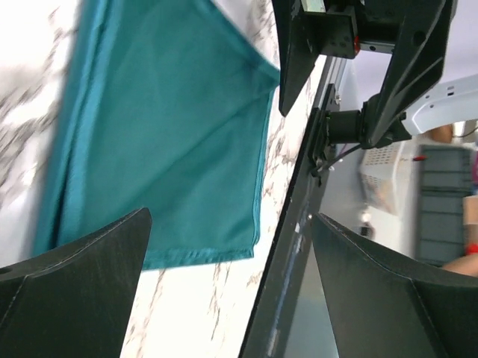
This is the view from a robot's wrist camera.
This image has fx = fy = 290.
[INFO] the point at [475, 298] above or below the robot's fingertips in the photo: below
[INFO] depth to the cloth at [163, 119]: 22.9 centimeters
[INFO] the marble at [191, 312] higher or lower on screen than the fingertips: lower
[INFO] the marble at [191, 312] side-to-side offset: left: 3.9 centimeters
